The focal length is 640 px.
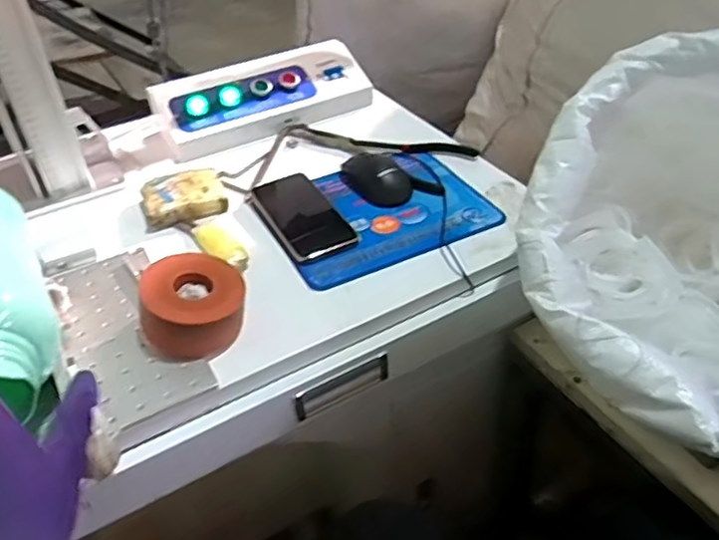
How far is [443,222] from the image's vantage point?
0.751m

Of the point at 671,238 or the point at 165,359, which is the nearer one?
the point at 165,359

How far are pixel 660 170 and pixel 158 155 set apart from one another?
2.197 feet

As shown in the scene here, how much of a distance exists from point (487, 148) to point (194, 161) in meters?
0.555

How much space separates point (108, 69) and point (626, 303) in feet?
6.997

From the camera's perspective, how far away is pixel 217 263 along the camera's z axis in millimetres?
638

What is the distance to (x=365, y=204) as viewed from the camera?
79.1cm

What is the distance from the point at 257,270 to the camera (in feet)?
2.323

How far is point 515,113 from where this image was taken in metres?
1.120

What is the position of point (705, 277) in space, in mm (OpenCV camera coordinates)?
(345, 7, 637)

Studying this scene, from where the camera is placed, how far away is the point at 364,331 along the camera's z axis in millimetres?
656

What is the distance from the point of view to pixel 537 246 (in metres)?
0.568

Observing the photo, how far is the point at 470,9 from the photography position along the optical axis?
1193 millimetres

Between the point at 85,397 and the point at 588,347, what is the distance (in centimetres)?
38.9

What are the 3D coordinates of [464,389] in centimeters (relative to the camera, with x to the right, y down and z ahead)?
(14.2, 16.1, 86.4)

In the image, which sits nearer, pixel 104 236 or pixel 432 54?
pixel 104 236

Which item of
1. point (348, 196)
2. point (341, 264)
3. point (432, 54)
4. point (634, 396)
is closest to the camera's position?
point (634, 396)

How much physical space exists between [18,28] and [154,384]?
1.422 feet

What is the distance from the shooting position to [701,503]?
1.962 feet

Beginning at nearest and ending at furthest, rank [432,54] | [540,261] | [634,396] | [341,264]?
[634,396], [540,261], [341,264], [432,54]

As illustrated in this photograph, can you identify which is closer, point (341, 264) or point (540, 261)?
point (540, 261)

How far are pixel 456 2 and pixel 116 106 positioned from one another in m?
1.261

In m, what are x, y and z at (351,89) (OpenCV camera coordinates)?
(-0.013, -0.274, 0.968)
